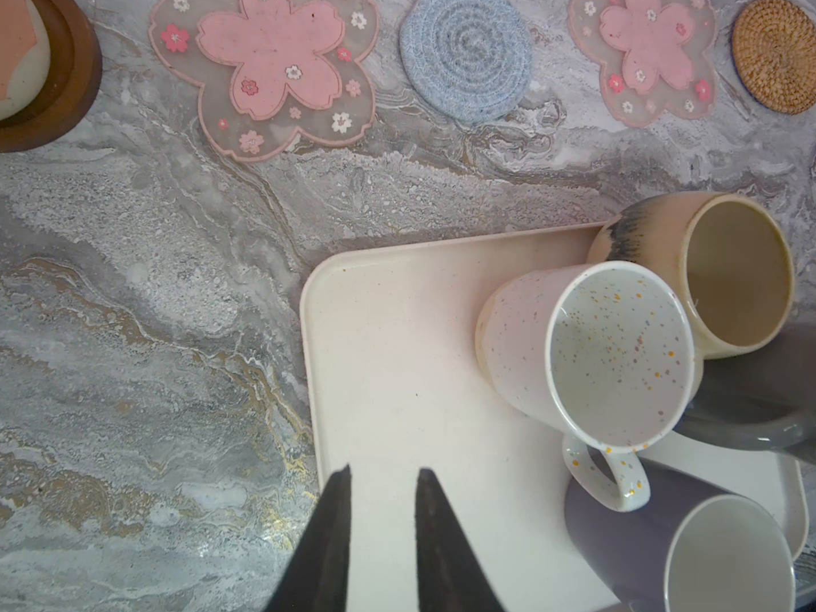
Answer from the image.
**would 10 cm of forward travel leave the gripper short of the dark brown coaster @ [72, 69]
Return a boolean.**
true

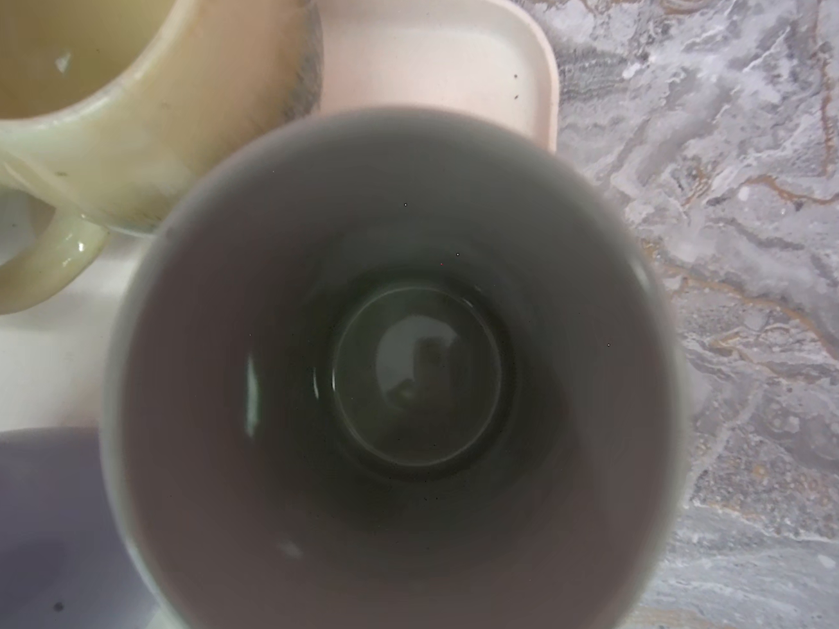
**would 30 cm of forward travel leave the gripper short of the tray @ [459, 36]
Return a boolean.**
false

